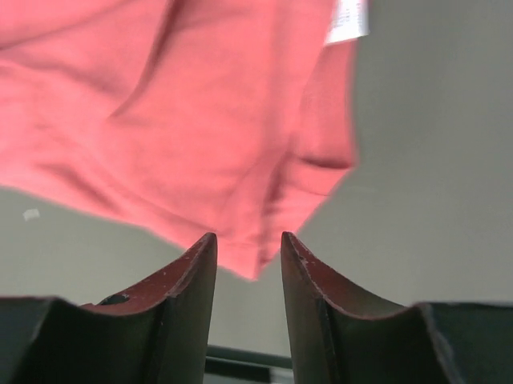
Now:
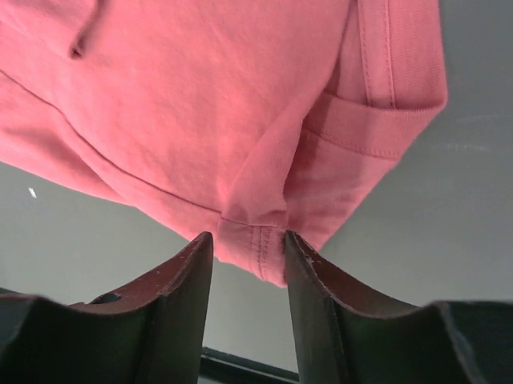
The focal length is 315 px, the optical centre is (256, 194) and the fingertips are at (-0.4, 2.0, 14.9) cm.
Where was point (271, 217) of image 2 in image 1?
[252, 233]
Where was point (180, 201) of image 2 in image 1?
[183, 221]
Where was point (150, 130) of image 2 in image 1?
[163, 170]
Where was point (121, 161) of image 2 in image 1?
[139, 191]
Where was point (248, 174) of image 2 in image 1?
[236, 202]
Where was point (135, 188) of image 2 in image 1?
[149, 211]
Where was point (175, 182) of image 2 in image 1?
[180, 208]
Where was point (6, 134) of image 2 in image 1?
[37, 167]
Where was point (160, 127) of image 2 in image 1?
[171, 169]
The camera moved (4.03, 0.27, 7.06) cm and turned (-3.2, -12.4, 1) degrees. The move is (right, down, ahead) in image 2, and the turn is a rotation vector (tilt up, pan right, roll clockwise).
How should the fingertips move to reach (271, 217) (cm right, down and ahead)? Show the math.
In image 1: (252, 233)
Lens distortion: small
Corrected for the turn = (252, 233) rotated by (3.2, 12.4, -1) degrees = (321, 215)
Shift in x = 321 - 271 = 50 px
Pixels from centre = 321 - 256 = 65 px
Depth = (focal length * move right - pixels from centre * move ahead) / shift = (315 * 4.03 - 65 * 7.06) / 50 = (1269.45 - 458.9) / 50 = 810.55 / 50 = 16.2 cm
Right of the camera = (x - centre x) * depth / focal length = (271 - 256) * 16.2 / 315 = 0.8 cm
Down from the camera = (y - centre y) * depth / focal length = (217 - 194) * 16.2 / 315 = 1.2 cm
From the fingertips = (right, down, depth) - fingertips = (0.8, 1.2, 16.2) - (-0.4, 2.0, 14.9) = (1.2, -0.8, 1.3) cm
If I closed now, would that point be between the fingertips? maybe
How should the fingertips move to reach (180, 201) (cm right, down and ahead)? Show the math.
In image 1: (183, 221)
Lens distortion: small
Corrected for the turn = (183, 221) rotated by (3.2, 12.4, -1) degrees = (253, 203)
Shift in x = 253 - 180 = 73 px
Pixels from centre = 253 - 256 = -3 px
Depth = (focal length * move right - pixels from centre * move ahead) / shift = (315 * 4.03 - (-3) * 7.06) / 73 = (1269.45 - (-21.18)) / 73 = 1290.63 / 73 = 17.7 cm
Right of the camera = (x - centre x) * depth / focal length = (180 - 256) * 17.7 / 315 = -4.3 cm
Down from the camera = (y - centre y) * depth / focal length = (201 - 194) * 17.7 / 315 = 0.4 cm
From the fingertips = (right, down, depth) - fingertips = (-4.3, 0.4, 17.7) - (-0.4, 2.0, 14.9) = (-3.9, -1.6, 2.8) cm
If I closed now, would that point be between the fingertips? no
